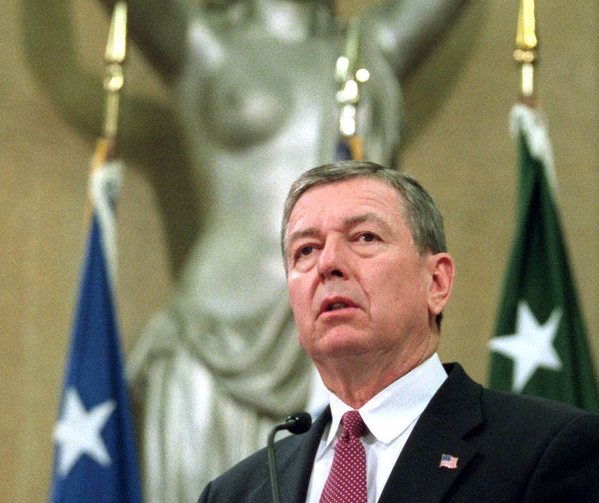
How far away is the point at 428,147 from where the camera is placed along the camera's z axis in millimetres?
10670

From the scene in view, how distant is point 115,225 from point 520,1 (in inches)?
92.9

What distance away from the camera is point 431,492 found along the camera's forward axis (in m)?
3.69

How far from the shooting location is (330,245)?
434 centimetres

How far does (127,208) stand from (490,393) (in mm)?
6104

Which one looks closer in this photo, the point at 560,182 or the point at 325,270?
the point at 325,270

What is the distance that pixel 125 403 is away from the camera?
28.2ft

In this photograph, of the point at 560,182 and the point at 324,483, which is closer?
the point at 324,483

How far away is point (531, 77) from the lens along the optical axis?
9255mm

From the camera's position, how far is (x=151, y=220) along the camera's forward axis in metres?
10.2

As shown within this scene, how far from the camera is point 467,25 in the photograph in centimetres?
1083

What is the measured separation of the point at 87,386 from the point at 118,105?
127cm

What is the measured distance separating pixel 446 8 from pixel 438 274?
5510 millimetres

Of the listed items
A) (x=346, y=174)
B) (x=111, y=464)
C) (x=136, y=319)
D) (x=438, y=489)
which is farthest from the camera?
(x=136, y=319)

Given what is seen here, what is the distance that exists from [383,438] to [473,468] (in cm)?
31

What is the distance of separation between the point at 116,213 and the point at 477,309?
1.66m

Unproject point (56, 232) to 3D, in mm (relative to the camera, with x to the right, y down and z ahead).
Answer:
(-1017, -78, 9792)

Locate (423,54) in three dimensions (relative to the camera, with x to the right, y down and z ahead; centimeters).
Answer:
(54, -85, 1015)

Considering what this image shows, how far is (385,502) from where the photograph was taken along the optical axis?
12.1 ft

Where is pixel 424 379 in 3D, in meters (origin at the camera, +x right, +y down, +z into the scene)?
(0.23, 0.23, 4.23)

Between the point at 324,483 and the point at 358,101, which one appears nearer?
the point at 324,483

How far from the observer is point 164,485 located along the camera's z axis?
29.0ft

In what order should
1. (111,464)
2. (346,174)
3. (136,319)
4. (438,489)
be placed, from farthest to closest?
(136,319) > (111,464) > (346,174) > (438,489)
